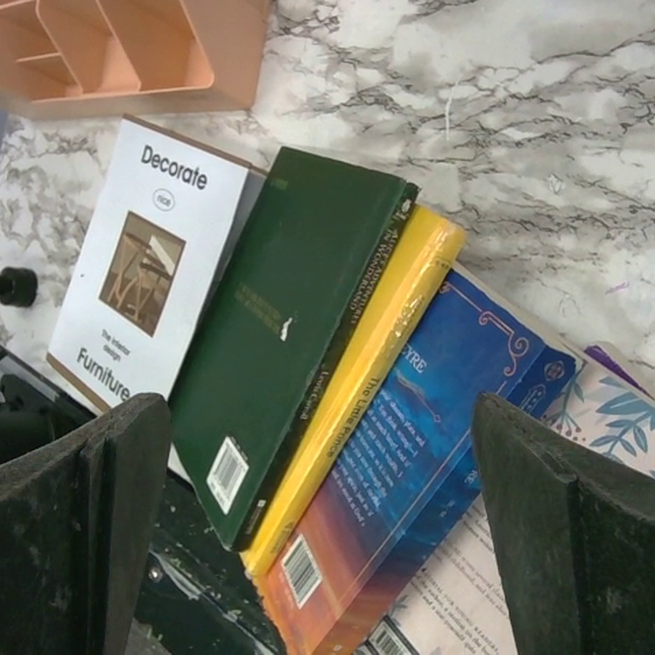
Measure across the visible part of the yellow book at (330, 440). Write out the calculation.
Physical size ~ 21.3 cm
Opposite edges: (264, 572), (442, 218)
Size in the image = sqrt((442 - 264)**2 + (572 - 218)**2) = 396 px
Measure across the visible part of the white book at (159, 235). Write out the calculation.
Physical size ~ 21.5 cm
Opposite edges: (94, 403), (195, 143)
Size in the image = sqrt((195 - 94)**2 + (403 - 143)**2) = 279 px
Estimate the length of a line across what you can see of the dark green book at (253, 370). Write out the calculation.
Physical size ~ 21.4 cm
Opposite edges: (195, 491), (353, 165)
Size in the image = sqrt((353 - 195)**2 + (491 - 165)**2) = 362 px
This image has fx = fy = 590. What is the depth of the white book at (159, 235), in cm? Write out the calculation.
Depth = focal length * physical size / size in the image = 590 * 21.5 / 279 = 45.5 cm
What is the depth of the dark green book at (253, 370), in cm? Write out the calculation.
Depth = focal length * physical size / size in the image = 590 * 21.4 / 362 = 34.9 cm
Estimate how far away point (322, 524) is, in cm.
30.6
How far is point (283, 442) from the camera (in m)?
0.310
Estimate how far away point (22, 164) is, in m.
0.629
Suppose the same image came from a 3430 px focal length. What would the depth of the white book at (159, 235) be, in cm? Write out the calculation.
Depth = focal length * physical size / size in the image = 3430 * 21.5 / 279 = 264.3 cm
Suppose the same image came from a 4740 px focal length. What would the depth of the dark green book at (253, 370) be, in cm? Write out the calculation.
Depth = focal length * physical size / size in the image = 4740 * 21.4 / 362 = 280.2 cm
